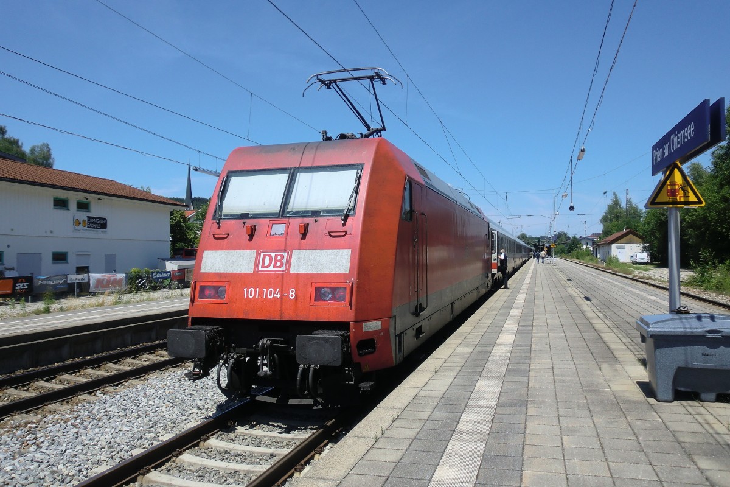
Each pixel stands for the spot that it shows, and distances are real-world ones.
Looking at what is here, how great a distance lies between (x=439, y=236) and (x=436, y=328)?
1.61m

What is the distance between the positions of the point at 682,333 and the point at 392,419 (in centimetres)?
304

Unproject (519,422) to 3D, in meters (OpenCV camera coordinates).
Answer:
(1.49, 1.73, 4.72)

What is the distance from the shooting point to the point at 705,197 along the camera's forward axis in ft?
117

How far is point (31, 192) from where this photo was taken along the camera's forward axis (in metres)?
26.7

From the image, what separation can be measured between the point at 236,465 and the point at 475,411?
243cm

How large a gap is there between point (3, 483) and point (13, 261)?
26257mm

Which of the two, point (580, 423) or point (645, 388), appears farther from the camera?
point (645, 388)

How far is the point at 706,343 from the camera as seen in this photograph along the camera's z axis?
4.85 metres

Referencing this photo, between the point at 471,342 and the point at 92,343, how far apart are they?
8.28 m

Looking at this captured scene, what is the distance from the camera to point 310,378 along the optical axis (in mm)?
5078

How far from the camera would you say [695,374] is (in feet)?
16.4

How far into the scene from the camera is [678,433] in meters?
4.24

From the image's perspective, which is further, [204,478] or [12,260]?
[12,260]

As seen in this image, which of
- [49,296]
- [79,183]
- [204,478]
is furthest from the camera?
[79,183]

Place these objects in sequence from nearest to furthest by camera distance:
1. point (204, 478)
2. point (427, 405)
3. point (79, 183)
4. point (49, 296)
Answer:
point (204, 478) → point (427, 405) → point (49, 296) → point (79, 183)

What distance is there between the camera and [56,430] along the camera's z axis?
19.1 feet

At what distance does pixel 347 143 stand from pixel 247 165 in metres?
1.40

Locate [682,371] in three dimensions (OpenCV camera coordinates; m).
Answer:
(3.27, 1.31, 5.03)

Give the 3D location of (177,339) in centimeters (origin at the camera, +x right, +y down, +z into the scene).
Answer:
(-210, 108, 548)

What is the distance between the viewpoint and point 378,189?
5879 mm

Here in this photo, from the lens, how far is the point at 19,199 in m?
26.1
